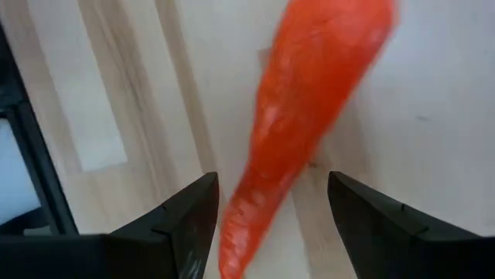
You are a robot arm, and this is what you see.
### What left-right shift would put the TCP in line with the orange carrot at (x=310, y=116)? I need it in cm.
right: 1.0 centimetres

